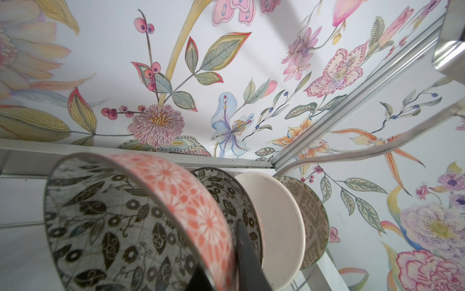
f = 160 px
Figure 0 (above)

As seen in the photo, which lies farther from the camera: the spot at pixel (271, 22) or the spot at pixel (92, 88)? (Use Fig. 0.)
spot at pixel (271, 22)

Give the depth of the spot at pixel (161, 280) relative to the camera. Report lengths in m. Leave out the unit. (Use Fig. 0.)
0.101

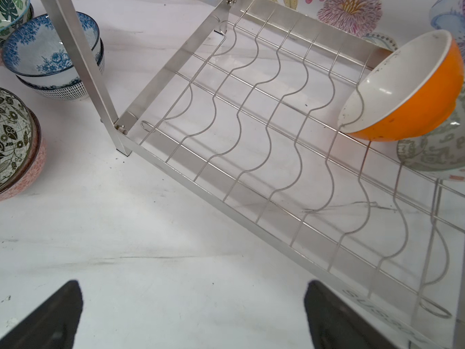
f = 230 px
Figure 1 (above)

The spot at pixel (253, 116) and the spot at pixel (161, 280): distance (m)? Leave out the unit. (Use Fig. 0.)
0.338

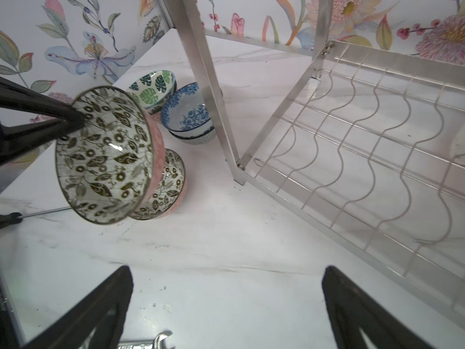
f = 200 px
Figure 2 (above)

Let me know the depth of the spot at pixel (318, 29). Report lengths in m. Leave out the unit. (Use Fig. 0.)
0.282

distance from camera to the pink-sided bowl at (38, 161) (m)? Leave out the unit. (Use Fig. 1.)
0.212

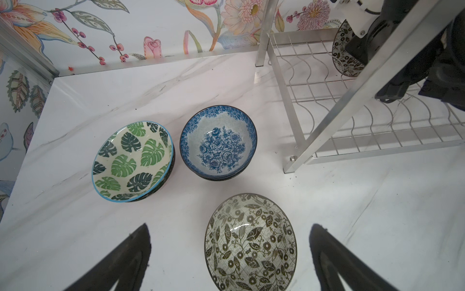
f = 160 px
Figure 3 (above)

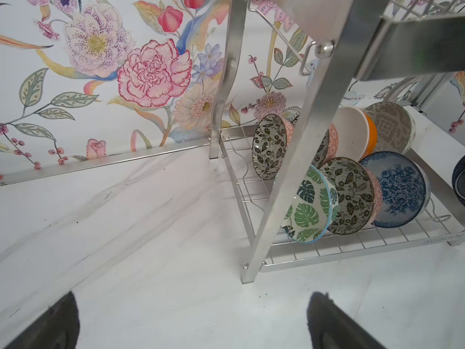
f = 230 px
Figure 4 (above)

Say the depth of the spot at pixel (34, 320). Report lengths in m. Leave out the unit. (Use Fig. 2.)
0.316

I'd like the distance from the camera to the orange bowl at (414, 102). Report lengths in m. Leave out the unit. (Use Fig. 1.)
0.235

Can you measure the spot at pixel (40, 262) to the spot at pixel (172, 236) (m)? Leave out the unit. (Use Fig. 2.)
0.269

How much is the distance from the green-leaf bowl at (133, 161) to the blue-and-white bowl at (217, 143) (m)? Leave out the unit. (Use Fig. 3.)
0.150

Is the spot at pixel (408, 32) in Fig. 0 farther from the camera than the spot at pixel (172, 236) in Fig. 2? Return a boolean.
true

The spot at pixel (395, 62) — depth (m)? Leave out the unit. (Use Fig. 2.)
0.318

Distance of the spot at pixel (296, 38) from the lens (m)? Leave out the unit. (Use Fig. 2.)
0.466

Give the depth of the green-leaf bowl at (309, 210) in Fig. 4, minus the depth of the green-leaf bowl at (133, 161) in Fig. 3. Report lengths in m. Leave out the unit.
0.121

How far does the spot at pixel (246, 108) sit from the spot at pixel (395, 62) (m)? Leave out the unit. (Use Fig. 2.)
0.255

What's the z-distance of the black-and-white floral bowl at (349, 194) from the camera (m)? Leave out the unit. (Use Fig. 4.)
0.397

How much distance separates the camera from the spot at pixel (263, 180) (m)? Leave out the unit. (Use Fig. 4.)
0.501

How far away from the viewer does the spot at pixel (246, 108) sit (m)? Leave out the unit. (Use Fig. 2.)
0.404

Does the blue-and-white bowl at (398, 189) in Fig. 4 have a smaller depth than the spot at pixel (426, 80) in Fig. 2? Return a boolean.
false

